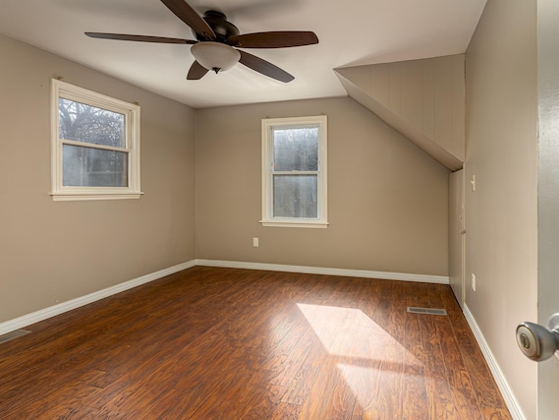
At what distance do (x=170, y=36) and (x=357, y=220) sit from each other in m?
3.00

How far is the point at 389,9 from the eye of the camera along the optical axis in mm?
2377

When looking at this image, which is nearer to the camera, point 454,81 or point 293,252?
point 454,81

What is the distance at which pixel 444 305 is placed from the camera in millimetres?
3337

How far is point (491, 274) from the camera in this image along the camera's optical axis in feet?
6.95

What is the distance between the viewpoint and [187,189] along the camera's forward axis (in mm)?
5097

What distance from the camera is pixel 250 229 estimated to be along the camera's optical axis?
504 cm

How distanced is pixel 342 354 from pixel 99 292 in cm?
268

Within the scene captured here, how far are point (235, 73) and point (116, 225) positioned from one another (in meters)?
2.13

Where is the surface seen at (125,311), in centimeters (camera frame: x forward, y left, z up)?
(326, 146, -96)

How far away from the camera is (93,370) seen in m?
2.16

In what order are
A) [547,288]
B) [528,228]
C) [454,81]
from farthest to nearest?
[454,81]
[528,228]
[547,288]

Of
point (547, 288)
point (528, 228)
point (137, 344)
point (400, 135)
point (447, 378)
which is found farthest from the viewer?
point (400, 135)

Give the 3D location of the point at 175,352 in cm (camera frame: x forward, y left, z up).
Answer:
(240, 73, -100)

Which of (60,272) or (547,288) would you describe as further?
(60,272)

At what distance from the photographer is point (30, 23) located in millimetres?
2584

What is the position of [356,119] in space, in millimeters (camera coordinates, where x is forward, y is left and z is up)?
(4447, -1000, 1178)

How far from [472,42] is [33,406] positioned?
12.6 feet

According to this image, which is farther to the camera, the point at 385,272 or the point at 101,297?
the point at 385,272

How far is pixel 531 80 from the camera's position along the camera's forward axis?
1.41 metres

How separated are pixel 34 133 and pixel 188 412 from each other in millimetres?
2685

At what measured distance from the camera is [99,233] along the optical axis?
3.65 metres

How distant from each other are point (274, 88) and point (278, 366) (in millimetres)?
3124
